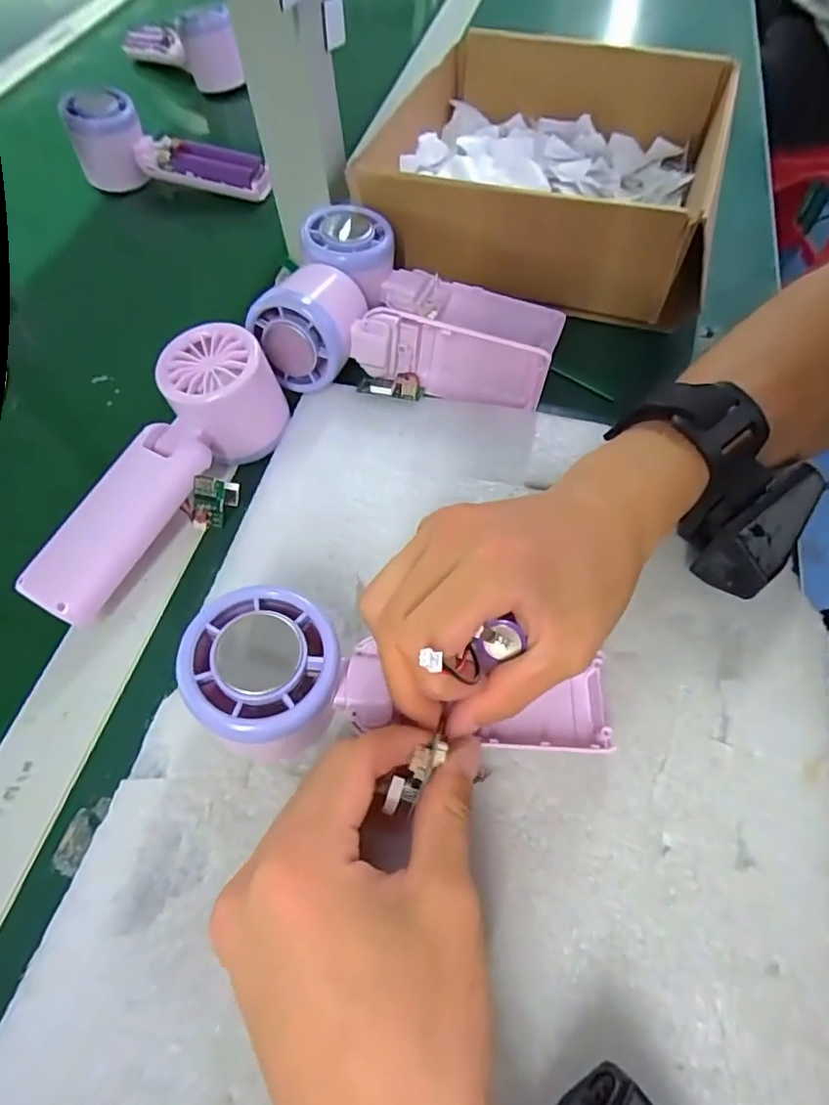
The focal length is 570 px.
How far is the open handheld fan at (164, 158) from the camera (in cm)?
46.1
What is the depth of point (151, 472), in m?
0.260
